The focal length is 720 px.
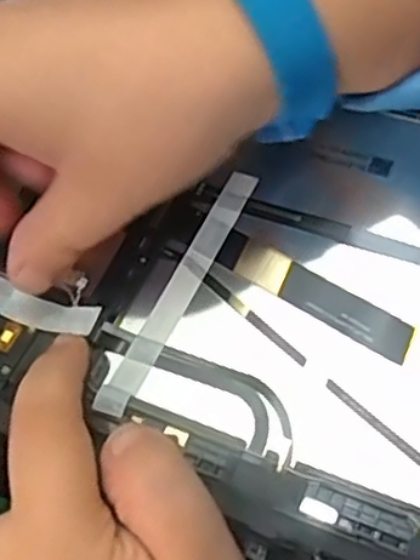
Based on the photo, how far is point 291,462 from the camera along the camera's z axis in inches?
8.29

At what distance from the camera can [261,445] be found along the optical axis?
0.21m

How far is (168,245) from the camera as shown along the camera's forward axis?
25.3 centimetres

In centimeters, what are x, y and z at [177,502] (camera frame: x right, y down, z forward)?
(-0.7, 5.8, 20.1)

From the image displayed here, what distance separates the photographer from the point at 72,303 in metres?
0.25

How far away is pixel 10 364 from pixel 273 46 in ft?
0.43

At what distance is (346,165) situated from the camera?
0.26 m

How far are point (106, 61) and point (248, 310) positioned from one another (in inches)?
3.57

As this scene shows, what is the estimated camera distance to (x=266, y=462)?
21.1cm

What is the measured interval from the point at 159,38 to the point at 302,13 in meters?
0.04

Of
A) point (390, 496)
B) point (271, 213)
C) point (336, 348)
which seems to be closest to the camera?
point (390, 496)

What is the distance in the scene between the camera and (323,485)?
0.676ft

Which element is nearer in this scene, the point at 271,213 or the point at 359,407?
the point at 359,407

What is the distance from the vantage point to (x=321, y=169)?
10.18 inches

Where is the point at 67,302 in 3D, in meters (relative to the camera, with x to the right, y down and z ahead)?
(-0.046, 0.007, 0.249)

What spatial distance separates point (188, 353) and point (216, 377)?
1.2cm

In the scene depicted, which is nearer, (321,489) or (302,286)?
(321,489)

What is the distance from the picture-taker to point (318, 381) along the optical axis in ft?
0.72

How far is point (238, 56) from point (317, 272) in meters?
0.08

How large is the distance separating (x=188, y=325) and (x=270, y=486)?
0.06m

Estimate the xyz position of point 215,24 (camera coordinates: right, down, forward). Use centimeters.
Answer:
(0.1, -6.9, 18.9)

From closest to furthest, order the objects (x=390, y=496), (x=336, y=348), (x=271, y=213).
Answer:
(x=390, y=496)
(x=336, y=348)
(x=271, y=213)

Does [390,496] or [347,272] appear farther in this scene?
[347,272]
